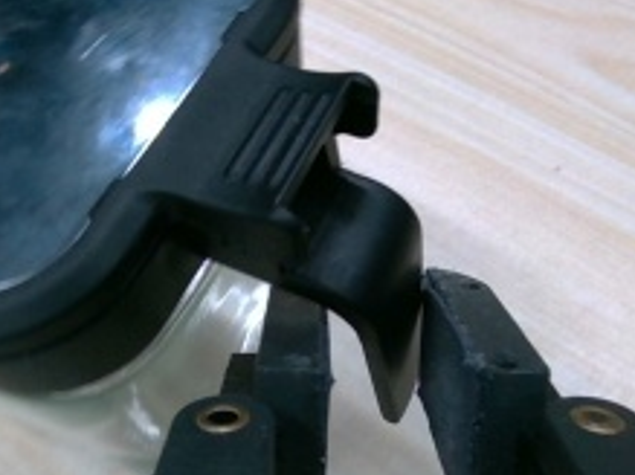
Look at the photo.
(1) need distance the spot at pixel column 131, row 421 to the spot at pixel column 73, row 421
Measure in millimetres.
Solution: 14 millimetres
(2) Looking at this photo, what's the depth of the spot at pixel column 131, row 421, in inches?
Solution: 5.7 inches
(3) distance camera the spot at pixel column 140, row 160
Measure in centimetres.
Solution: 8.4 centimetres
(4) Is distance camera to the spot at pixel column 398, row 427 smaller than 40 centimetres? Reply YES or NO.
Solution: YES
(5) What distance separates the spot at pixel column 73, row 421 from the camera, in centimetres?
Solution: 14.6 centimetres
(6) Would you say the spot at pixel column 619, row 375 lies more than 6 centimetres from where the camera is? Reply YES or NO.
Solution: YES
